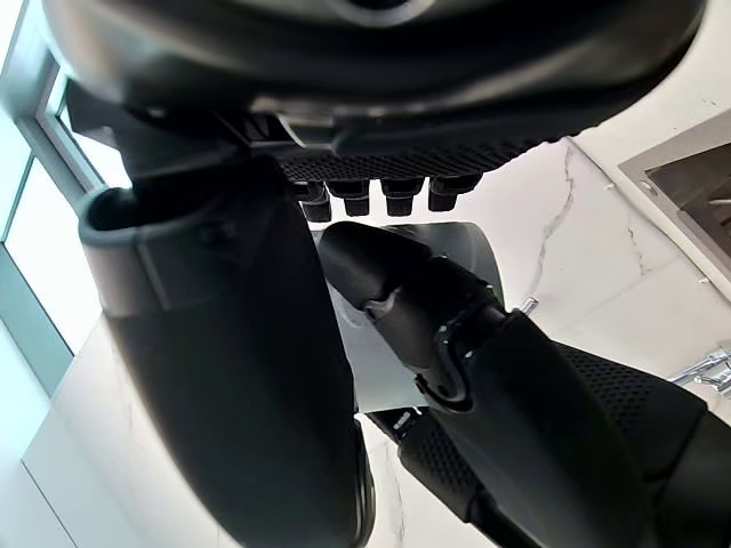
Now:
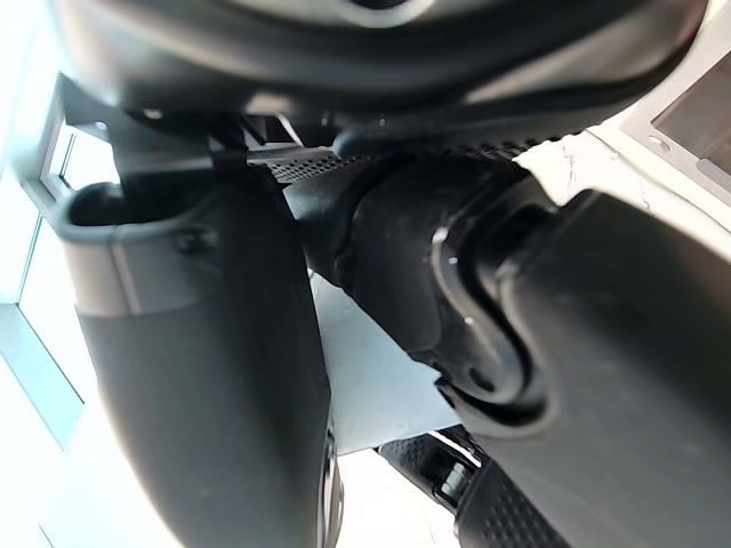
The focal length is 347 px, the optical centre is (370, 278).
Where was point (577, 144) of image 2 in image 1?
[578, 170]
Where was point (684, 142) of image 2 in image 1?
[669, 190]
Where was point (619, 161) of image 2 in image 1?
[613, 192]
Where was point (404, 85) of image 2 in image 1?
on the gripper
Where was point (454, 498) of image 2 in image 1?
on the gripper
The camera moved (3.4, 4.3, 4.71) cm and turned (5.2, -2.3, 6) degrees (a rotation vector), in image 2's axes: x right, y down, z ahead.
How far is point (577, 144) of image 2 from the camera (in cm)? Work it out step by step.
Same point in image 1: (578, 170)
Lens distortion: small
With the camera's turn undone = (578, 170) rotated by (-5.2, 2.3, -6) degrees = (581, 180)
Parallax in y = 180 - 144 = 36 px
Pixels from centre = 180 - 278 = -98 px
Depth = (focal length * move down - pixels from centre * move ahead) / parallax = (347 * 4.3 - (-98) * 4.71) / 36 = (1492.1 - (-461.58)) / 36 = 1953.68 / 36 = 54.3 cm
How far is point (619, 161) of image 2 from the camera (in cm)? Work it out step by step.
Same point in image 1: (613, 192)
Lens distortion: small
With the camera's turn undone = (613, 192) rotated by (-5.2, 2.3, -6) degrees = (620, 197)
Parallax in y = 197 - 161 = 36 px
Pixels from centre = 197 - 278 = -81 px
Depth = (focal length * move down - pixels from centre * move ahead) / parallax = (347 * 4.3 - (-81) * 4.71) / 36 = (1492.1 - (-381.51)) / 36 = 1873.61 / 36 = 52.0 cm
